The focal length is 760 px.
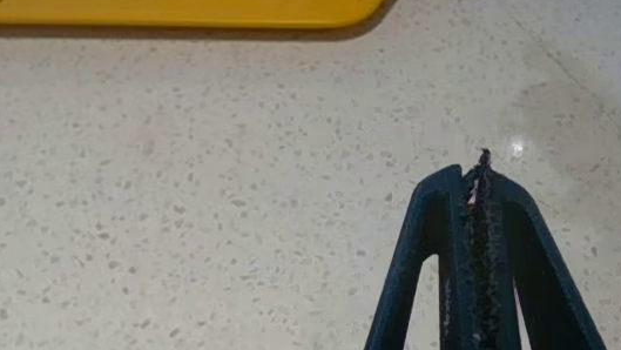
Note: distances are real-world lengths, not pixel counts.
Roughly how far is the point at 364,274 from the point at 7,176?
161mm

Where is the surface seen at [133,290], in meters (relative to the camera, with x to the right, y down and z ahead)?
(-0.069, 0.046, 0.303)

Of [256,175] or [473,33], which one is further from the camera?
[473,33]

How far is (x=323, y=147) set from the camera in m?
0.339

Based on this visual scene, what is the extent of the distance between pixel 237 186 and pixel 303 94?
58 millimetres

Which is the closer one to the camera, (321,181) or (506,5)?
(321,181)

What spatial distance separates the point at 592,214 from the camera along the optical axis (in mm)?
311

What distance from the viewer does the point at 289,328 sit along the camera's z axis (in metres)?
0.289

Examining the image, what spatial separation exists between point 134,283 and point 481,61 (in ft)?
0.629

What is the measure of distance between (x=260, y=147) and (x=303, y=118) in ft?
0.083

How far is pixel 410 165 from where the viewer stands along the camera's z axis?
331 millimetres

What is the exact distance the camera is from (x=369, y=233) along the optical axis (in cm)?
31.1

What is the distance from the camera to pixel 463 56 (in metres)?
0.367

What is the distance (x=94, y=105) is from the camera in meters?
0.361

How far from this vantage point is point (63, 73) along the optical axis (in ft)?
1.222

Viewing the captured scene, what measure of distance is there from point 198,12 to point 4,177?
11.9cm

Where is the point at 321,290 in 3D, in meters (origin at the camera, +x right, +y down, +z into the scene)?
(0.005, 0.046, 0.298)

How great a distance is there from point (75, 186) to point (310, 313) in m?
0.118

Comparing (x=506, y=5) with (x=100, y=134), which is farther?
(x=506, y=5)

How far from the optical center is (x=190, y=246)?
1.026 feet

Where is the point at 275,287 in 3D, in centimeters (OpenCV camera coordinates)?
(-1.3, 4.5, 30.0)
